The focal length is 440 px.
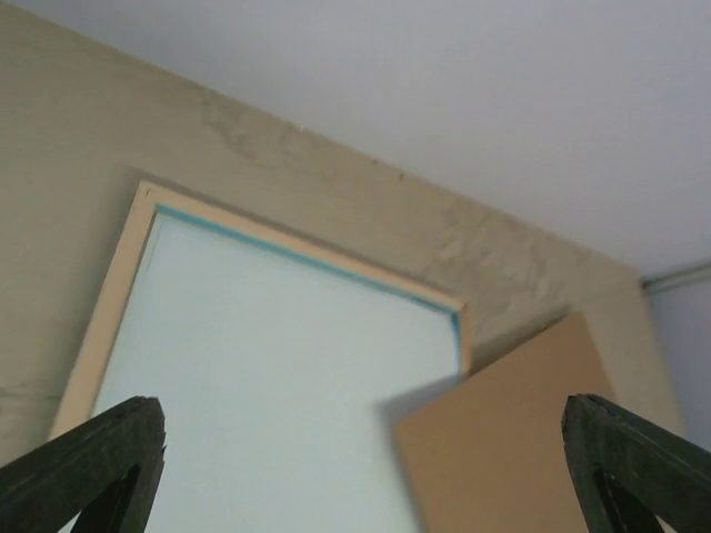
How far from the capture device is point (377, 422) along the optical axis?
0.376m

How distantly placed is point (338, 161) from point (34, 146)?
0.260 meters

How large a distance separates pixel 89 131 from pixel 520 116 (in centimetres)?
38.3

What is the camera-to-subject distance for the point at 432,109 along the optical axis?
1.386ft

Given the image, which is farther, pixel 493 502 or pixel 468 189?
pixel 468 189

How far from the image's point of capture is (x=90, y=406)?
10.17 inches

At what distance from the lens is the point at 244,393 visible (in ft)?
1.050

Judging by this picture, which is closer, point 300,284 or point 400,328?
point 300,284

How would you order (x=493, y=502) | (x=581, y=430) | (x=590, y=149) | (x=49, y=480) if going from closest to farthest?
(x=49, y=480), (x=581, y=430), (x=493, y=502), (x=590, y=149)

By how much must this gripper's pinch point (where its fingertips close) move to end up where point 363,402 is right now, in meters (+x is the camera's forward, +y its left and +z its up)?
(0.280, -0.005, -0.083)

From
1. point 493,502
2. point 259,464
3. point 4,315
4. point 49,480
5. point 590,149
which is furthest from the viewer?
point 590,149

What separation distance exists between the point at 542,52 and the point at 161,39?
0.314 m

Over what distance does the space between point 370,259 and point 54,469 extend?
0.379m

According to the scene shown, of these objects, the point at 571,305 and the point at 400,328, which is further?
the point at 571,305

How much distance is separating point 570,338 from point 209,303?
0.498 metres

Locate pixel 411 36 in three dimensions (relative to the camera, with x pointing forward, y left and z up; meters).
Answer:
(0.346, -0.044, 0.186)

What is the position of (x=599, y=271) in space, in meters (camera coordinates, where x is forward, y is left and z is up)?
(0.728, -0.409, -0.006)

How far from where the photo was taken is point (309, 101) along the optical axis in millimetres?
411

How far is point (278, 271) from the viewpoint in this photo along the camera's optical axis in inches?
14.57

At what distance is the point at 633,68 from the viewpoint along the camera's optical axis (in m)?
0.377

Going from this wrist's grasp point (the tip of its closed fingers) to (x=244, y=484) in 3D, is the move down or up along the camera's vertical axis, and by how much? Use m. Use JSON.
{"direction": "down", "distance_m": 0.117}

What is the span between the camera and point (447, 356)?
45.1 centimetres

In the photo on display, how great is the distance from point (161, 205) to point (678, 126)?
506 mm

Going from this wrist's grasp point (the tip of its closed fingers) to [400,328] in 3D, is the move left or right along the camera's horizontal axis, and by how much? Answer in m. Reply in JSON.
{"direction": "right", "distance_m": 0.041}

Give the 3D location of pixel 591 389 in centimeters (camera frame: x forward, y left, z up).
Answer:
(59.0, -32.2, -16.6)

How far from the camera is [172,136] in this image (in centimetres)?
35.6

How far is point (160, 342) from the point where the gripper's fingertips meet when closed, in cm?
24.5
